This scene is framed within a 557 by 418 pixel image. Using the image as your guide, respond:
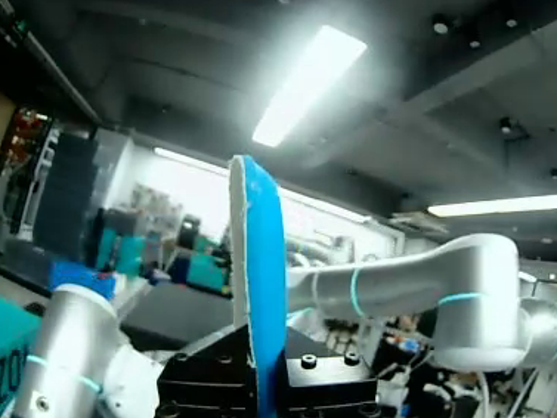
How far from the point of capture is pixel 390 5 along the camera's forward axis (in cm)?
174.4

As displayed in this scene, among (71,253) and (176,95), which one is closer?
(71,253)

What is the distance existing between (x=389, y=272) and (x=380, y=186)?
4.58 meters

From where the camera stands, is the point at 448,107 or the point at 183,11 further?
the point at 448,107

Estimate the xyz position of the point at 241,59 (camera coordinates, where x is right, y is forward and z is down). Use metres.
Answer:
(-0.364, 2.917, -1.524)

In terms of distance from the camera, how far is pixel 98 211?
1706mm

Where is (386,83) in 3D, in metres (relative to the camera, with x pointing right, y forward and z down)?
(0.989, 2.570, -1.145)

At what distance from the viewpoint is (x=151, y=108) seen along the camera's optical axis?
451.5cm

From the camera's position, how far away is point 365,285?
0.47m

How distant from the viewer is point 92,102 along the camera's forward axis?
3.90m

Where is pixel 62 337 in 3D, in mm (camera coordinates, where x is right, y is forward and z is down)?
(-246, 273, 147)

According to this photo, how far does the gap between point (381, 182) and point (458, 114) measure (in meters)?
2.04

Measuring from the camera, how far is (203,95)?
12.651ft

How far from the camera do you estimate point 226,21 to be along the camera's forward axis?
2.26 m

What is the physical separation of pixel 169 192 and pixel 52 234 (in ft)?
10.52

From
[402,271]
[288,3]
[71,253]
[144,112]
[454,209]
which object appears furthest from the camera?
[144,112]

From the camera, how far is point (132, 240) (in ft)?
5.80

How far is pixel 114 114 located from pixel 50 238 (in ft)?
11.25

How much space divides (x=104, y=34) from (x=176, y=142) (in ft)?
6.58

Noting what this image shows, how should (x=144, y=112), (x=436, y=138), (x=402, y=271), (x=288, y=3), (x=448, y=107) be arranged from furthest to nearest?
(x=144, y=112)
(x=436, y=138)
(x=448, y=107)
(x=288, y=3)
(x=402, y=271)

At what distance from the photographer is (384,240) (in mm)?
4973

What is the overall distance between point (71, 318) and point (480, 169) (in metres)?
3.90

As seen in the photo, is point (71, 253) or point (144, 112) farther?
point (144, 112)
